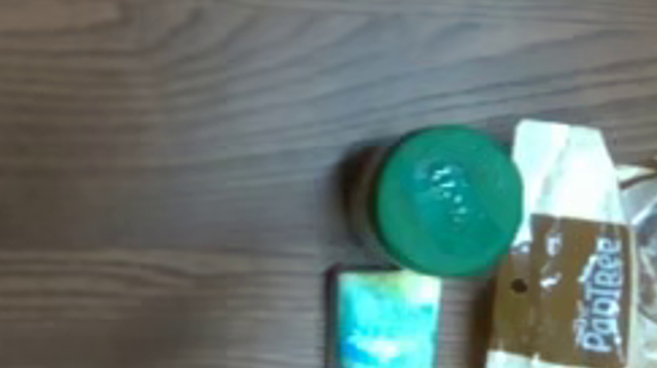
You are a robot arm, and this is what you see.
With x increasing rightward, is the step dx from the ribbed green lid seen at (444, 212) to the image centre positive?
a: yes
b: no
b
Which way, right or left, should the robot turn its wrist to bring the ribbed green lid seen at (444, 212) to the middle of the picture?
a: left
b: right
b
